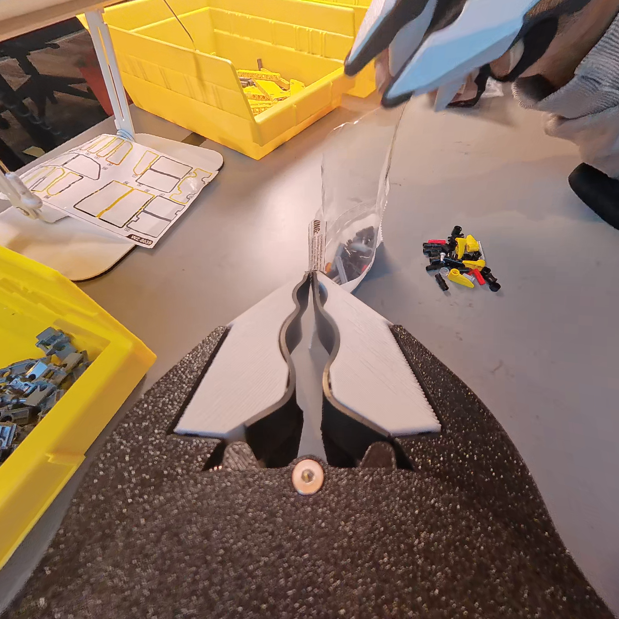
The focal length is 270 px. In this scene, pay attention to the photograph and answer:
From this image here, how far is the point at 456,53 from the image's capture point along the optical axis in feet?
0.39

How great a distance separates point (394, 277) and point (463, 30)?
15.9 cm

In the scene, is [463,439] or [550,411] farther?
[550,411]

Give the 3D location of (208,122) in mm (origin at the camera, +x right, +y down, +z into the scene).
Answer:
(-128, -237, 345)

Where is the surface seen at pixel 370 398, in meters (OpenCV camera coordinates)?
(0.016, 0.023, 0.072)

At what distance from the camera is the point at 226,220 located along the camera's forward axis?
291mm

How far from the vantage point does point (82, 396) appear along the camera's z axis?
14.8cm

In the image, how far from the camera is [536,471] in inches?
6.49

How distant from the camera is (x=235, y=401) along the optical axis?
7.2 cm

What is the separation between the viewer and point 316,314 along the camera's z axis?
124mm

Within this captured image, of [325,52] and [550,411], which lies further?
[325,52]

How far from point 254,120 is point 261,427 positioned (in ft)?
1.06

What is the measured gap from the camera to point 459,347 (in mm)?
208

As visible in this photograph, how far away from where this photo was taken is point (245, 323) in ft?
0.32

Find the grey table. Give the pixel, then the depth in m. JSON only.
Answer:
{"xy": [519, 383], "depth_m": 0.192}

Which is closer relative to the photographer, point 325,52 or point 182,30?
point 325,52

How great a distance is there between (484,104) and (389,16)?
40.8cm

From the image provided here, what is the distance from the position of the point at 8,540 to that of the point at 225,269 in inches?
7.85
